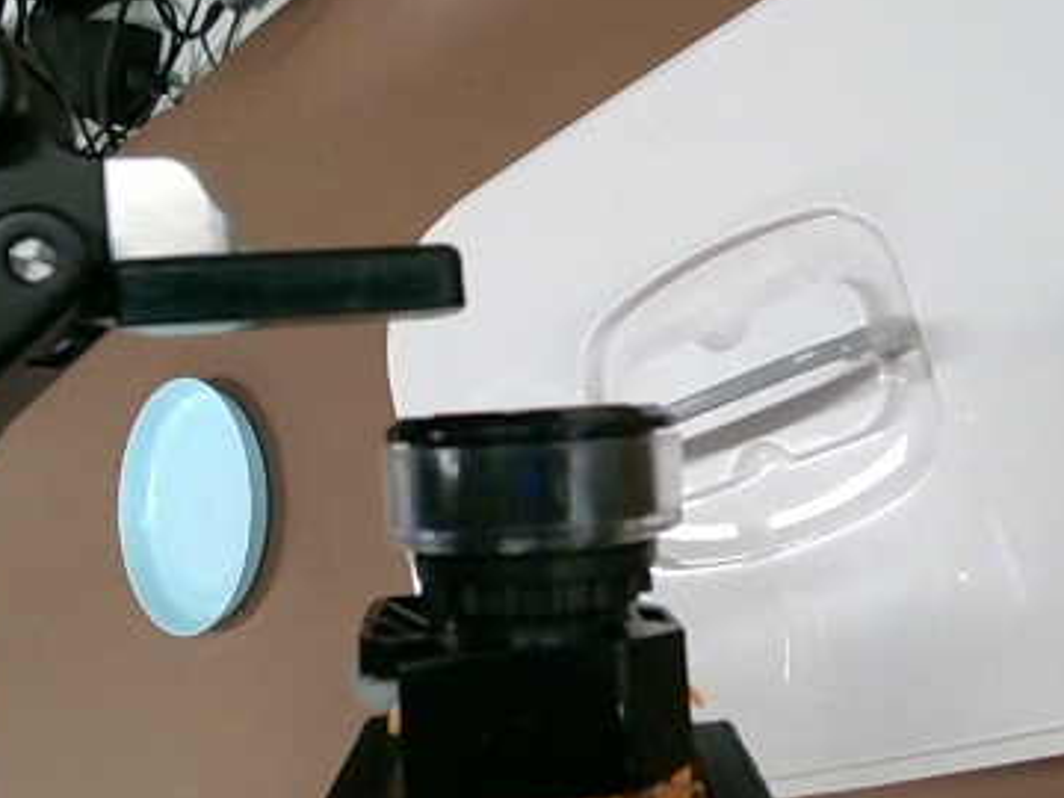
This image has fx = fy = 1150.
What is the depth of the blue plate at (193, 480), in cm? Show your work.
Physical size ≈ 18.3 cm
Edge pixels: (193, 379), (193, 633)
Apparent size = 633 - 379 = 254 px
Distance from the camera = focal length × physical size / apparent size = 1150 × 18.3 / 254 = 82.9 cm
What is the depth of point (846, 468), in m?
0.330
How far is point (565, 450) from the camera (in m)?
0.123
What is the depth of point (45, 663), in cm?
96.7
